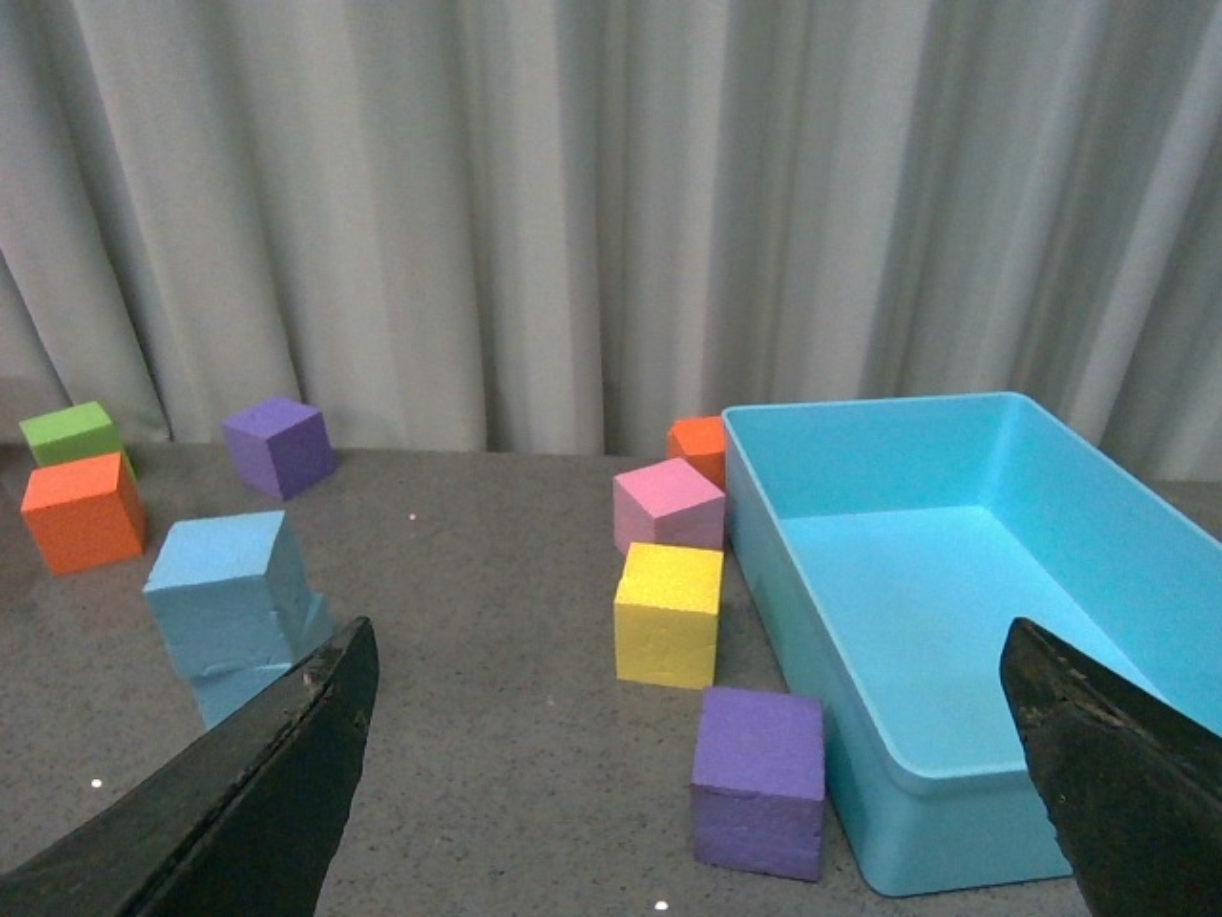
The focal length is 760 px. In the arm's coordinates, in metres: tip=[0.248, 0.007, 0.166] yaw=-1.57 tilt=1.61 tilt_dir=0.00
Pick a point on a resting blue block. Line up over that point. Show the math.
Resting blue block: pixel (231, 600)
Going straight down, the gripper lands: below the picture
Gap right in the picture ≈ -0.199 m
Gap up in the picture ≈ 0.219 m
Picture right, in the arm's axes = (cos(yaw), sin(yaw)) = (cos(-1.57), sin(-1.57)) = (0.001, -1.000)
Picture up, in the arm's axes = (-sin(yaw), cos(yaw)) = (1.000, 0.001)
Move = gap right · picture right + gap up · picture up = -0.199 · (0.001, -1.000) + 0.219 · (1.000, 0.001) = (0.219, 0.199) m
Target = tip + move = (0.248, 0.007) + (0.219, 0.199) = (0.467, 0.206) m
Distance to move = √(0.219² + 0.199²) = 0.296 m
Lined up before the move (within 0.02 m)? 0.296 ≥ 0.02, so no
